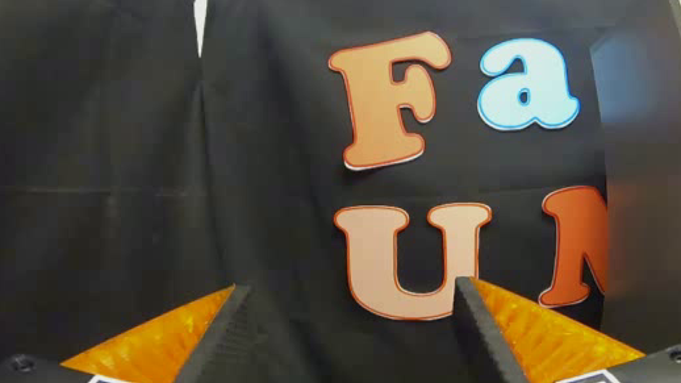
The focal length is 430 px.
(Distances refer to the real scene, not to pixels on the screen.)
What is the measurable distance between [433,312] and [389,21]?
79.4cm

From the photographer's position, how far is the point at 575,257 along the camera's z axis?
0.81m

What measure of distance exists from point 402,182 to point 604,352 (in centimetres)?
84.1

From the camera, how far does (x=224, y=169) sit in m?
1.01

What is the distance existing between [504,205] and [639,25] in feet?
1.69

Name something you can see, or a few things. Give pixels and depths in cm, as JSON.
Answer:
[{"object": "cabinet", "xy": [651, 171], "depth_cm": 49.7}]

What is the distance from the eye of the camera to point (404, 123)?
927 millimetres

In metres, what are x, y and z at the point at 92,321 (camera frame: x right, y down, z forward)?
(-0.407, 0.275, 0.595)

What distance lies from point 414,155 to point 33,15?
80.4 centimetres

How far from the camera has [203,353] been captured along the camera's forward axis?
0.12 metres

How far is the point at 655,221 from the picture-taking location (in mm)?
492

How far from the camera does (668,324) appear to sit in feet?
1.41

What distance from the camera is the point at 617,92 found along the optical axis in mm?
582

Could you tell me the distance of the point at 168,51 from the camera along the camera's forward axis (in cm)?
89.6

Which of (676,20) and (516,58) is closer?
(676,20)

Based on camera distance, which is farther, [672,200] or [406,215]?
[406,215]

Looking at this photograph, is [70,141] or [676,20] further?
[70,141]

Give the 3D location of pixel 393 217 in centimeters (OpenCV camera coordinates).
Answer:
(11.7, 6.9, 93.7)
